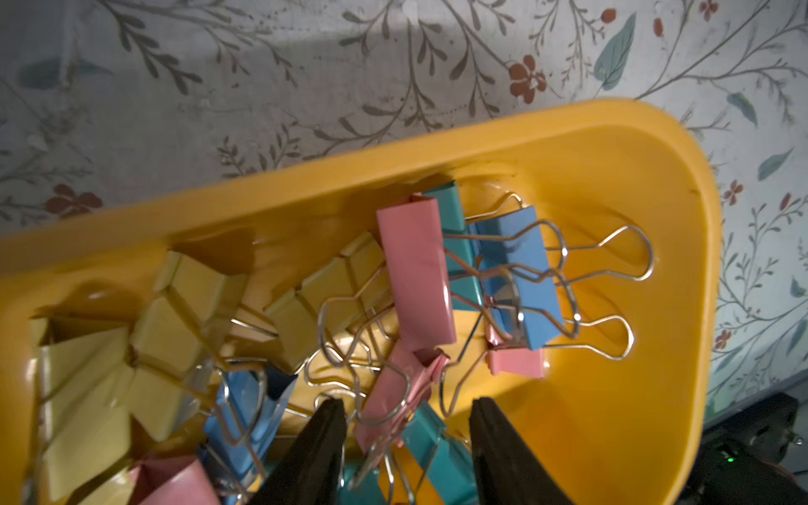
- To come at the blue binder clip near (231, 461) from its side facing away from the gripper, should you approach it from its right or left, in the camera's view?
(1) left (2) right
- (1)
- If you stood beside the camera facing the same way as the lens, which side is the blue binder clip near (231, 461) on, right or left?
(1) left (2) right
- (1)
